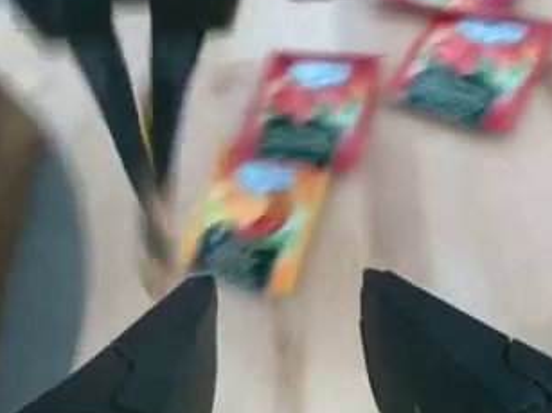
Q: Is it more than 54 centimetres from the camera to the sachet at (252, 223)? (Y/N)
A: N
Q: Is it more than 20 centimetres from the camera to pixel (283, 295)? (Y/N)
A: Y
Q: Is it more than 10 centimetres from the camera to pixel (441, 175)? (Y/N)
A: Y
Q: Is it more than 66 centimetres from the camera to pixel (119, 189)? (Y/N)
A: N
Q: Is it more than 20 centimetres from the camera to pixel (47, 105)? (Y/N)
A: Y
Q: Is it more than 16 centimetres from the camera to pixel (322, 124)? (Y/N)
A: Y
